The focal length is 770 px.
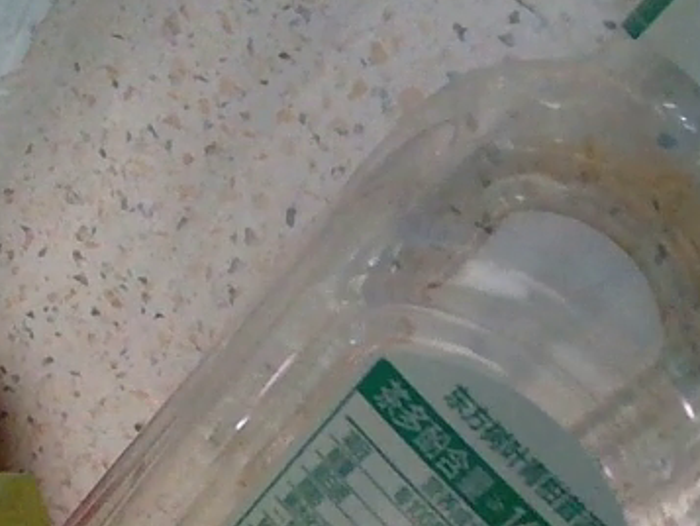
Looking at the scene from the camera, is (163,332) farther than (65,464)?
No

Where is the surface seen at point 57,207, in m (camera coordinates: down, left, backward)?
(-0.011, 0.057, -0.155)

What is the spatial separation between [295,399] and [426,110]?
61 mm

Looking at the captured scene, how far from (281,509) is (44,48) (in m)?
0.11

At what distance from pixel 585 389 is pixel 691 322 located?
0.06m

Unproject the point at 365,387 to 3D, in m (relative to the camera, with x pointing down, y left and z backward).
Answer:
(0.011, -0.001, -0.069)

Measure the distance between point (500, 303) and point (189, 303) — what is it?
3.68 inches

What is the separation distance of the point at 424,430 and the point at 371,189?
0.212 ft

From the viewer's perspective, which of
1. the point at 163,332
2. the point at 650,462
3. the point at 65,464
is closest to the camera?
the point at 650,462

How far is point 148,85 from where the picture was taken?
13.9 centimetres

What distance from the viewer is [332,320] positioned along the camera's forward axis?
7.1cm

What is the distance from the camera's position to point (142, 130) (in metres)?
0.14

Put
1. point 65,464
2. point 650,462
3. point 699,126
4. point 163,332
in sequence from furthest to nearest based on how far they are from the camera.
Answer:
point 65,464 > point 163,332 > point 699,126 > point 650,462

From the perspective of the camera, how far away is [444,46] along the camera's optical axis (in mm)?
115

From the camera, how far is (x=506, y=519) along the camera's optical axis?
0.07 m

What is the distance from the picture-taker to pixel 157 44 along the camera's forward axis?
135mm

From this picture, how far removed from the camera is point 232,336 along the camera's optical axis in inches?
5.75

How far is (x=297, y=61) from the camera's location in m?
0.12

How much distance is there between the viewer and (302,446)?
7.3 centimetres

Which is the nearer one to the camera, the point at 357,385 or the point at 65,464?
the point at 357,385

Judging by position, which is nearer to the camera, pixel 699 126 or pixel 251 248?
pixel 699 126

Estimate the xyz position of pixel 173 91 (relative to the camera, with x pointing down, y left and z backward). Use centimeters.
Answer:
(-3.0, 3.1, -13.7)

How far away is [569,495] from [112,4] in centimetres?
11.5
